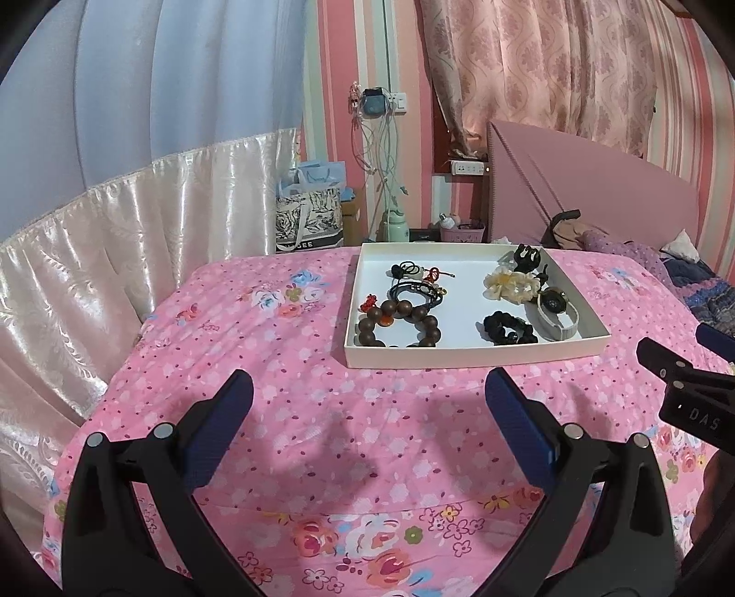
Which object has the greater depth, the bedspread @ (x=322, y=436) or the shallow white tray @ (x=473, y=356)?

The shallow white tray

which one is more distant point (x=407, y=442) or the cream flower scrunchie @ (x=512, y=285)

The cream flower scrunchie @ (x=512, y=285)

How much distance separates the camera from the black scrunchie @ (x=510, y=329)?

Approximately 0.326 m

